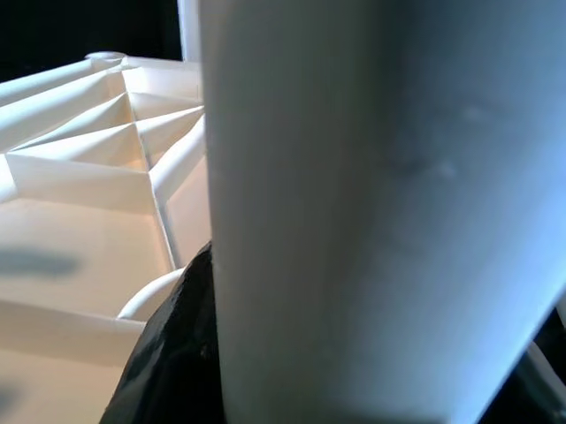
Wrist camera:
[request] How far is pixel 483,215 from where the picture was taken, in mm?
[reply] 48mm
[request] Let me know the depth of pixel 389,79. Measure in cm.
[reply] 4.2cm
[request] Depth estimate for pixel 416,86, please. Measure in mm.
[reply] 41mm
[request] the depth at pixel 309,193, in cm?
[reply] 4.9cm
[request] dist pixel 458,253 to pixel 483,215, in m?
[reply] 0.006m
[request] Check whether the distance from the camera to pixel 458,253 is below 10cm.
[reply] Yes
